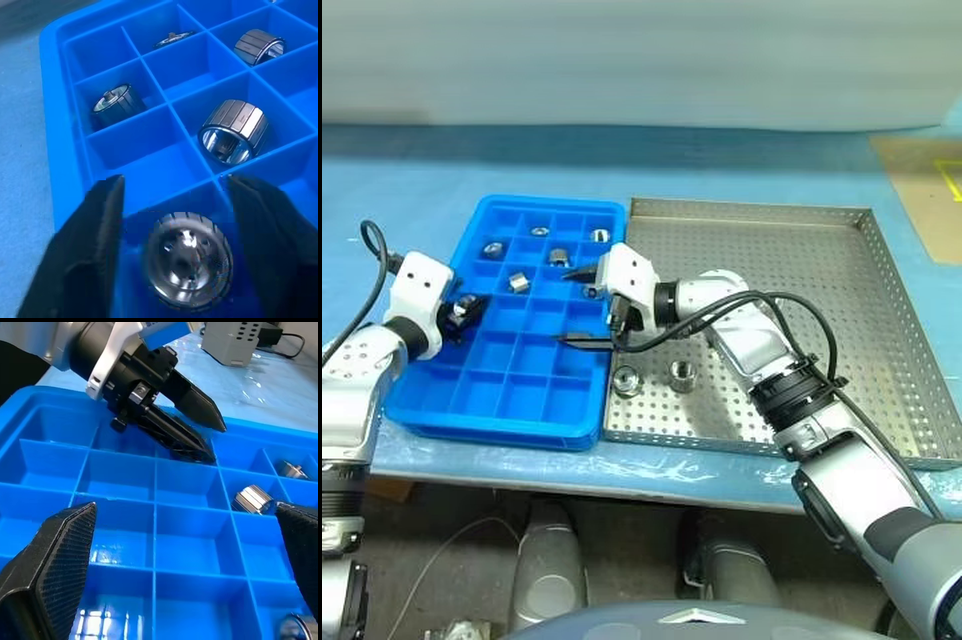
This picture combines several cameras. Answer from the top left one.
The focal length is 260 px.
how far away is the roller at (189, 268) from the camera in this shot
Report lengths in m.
0.106 meters

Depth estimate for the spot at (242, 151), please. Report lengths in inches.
5.5 inches

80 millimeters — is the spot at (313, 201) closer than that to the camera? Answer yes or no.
No

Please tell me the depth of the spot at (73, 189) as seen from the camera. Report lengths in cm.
10.8 centimeters

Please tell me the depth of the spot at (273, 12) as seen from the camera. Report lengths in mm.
187 millimeters

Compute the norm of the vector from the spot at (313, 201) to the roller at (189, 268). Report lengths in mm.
74 millimeters

